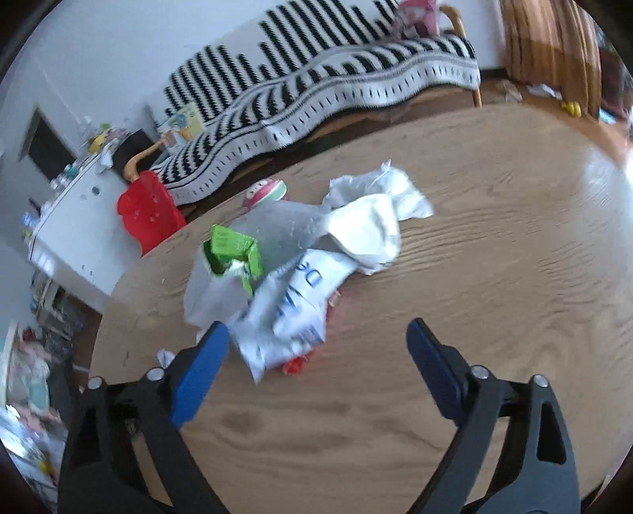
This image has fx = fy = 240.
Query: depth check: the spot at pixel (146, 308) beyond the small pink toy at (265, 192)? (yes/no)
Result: Yes.
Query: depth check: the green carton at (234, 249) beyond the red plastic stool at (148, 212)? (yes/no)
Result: No.
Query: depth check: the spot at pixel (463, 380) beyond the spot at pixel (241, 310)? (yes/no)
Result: No.
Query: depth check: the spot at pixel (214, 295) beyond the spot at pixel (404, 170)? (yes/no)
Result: No.
